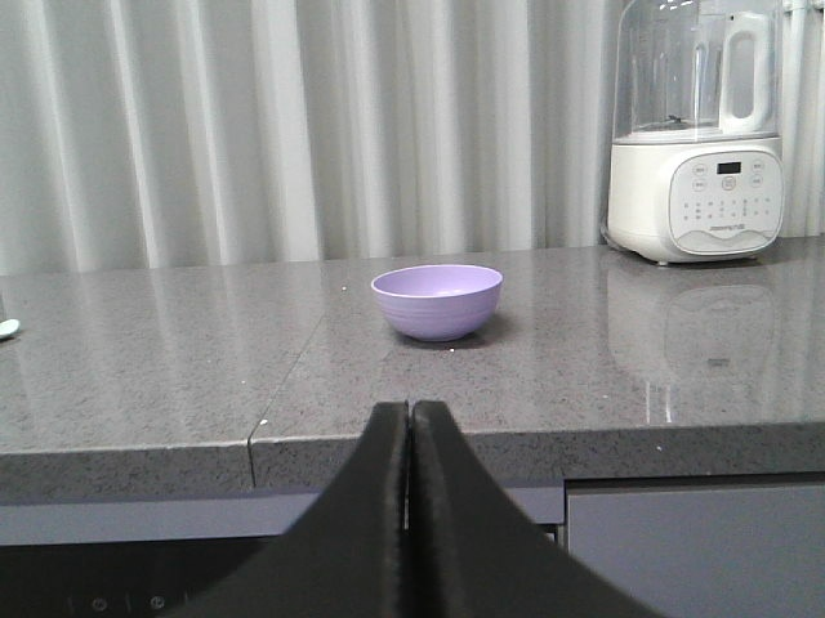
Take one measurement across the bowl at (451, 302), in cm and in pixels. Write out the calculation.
Physical size ≈ 11.3 cm
Opposite edges: (378, 302), (496, 302)
Size in pixels = 496 - 378 = 118 px
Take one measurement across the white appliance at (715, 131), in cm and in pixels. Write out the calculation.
Physical size ≈ 21.7 cm
Opposite edges: (614, 131), (776, 131)
Size in pixels = 776 - 614 = 162 px
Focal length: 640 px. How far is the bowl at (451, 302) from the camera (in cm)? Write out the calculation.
Depth = focal length * physical size / size in pixels = 640 * 11.3 / 118 = 61.3 cm
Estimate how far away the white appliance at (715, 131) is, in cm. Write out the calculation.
Depth = focal length * physical size / size in pixels = 640 * 21.7 / 162 = 85.7 cm
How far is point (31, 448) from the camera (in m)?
0.472
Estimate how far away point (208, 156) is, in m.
1.039
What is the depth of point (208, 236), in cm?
110.5
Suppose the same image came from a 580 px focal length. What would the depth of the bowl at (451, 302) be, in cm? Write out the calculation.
Depth = focal length * physical size / size in pixels = 580 * 11.3 / 118 = 55.5 cm
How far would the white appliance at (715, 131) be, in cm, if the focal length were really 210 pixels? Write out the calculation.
Depth = focal length * physical size / size in pixels = 210 * 21.7 / 162 = 28.1 cm
